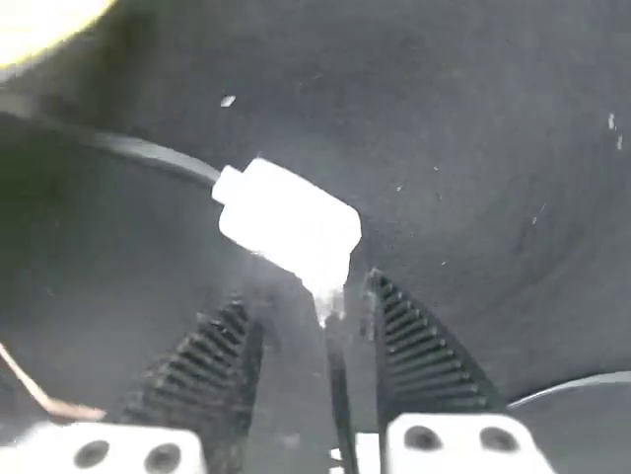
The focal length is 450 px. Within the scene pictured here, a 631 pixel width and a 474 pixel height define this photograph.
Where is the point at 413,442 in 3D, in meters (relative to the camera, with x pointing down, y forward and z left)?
(0.036, 0.076, -0.018)

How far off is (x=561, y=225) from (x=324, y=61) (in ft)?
0.378

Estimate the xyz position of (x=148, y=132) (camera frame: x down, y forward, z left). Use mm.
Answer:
(-37, 169, 61)

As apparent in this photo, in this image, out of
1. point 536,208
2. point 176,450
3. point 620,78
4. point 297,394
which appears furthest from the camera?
point 297,394

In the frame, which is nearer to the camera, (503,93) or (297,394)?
(503,93)

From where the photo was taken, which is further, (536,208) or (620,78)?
(536,208)

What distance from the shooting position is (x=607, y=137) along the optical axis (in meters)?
0.166

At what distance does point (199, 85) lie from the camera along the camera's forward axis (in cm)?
16.1

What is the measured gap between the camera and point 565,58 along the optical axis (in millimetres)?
154

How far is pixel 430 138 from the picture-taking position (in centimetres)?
16.7

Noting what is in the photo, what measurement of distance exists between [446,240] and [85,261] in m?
0.154

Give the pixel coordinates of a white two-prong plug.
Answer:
(285, 221)

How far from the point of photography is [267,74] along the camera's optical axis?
0.519 feet

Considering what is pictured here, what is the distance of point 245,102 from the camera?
16.3 centimetres

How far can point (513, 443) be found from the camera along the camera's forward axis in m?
0.075

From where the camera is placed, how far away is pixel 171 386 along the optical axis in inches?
3.53

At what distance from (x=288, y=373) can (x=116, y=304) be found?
86mm

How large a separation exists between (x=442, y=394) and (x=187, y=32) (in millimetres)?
136
